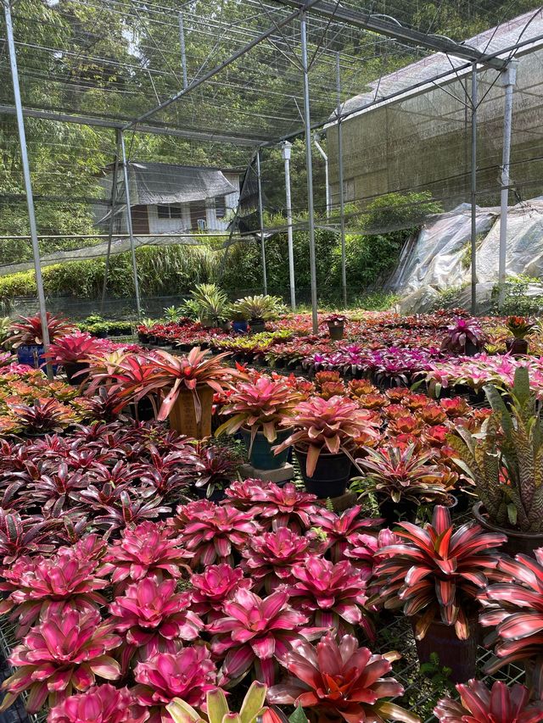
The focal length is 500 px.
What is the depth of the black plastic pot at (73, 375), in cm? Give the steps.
Edges: (63, 365), (88, 365)
Real size: about 21.0 cm
Apparent size = 88 - 63 = 25 px
Distance from the camera = focal length * real size / apparent size = 500 * 21.0 / 25 = 420.0 cm
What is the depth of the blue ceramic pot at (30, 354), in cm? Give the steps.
Edges: (16, 354), (43, 354)
Real size: about 30.8 cm
Apparent size = 43 - 16 = 27 px
Distance from the camera = focal length * real size / apparent size = 500 * 30.8 / 27 = 570.4 cm
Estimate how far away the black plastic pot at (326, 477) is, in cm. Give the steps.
Edges: (298, 465), (352, 465)
Real size: about 23.3 cm
Apparent size = 352 - 298 = 54 px
Distance from the camera = focal length * real size / apparent size = 500 * 23.3 / 54 = 215.7 cm
